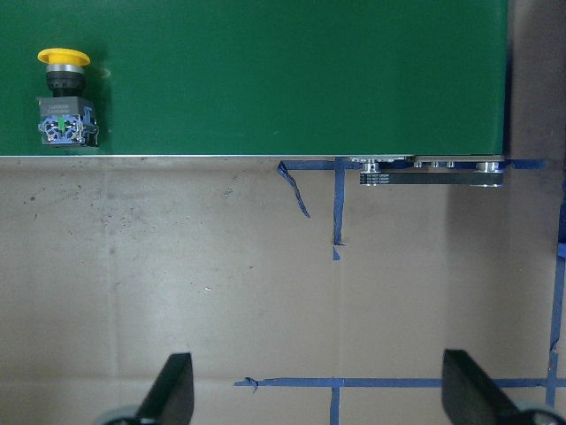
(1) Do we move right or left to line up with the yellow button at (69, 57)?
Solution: Left
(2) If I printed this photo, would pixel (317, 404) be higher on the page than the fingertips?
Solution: No
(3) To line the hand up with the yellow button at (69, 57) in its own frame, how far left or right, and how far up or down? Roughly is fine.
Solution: Left: 19 cm, up: 17 cm
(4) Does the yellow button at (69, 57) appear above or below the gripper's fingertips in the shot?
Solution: Above
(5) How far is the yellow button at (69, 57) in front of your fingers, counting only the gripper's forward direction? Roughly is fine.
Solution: Approximately 20 cm
